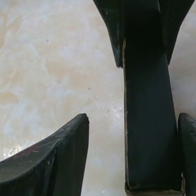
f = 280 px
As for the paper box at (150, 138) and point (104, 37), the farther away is point (104, 37).
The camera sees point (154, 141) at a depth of 12.2 cm.
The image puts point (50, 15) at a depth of 32.8 cm.
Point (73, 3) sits 33.0 cm from the camera.
